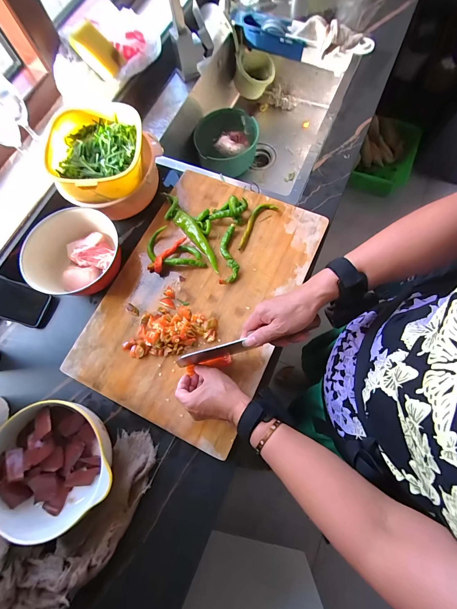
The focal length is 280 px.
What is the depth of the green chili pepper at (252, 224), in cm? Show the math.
Edges: (275, 205), (238, 248)
Actual span ≈ 11.7 cm
Span in the image = √((275 - 238)² + (248 - 205)²) = 57 px
Distance = focal length × actual span / span in the image = 280 × 11.7 / 57 = 57.5 cm
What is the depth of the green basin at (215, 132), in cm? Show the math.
Edges: (228, 107), (228, 177)
Actual span ≈ 21.4 cm
Span in the image = 177 - 107 = 70 px
Distance = focal length × actual span / span in the image = 280 × 21.4 / 70 = 85.6 cm
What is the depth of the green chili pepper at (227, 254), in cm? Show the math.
Edges: (229, 226), (230, 283)
Actual span ≈ 11.4 cm
Span in the image = √((230 - 229)² + (283 - 226)²) = 57 px
Distance = focal length × actual span / span in the image = 280 × 11.4 / 57 = 56.0 cm
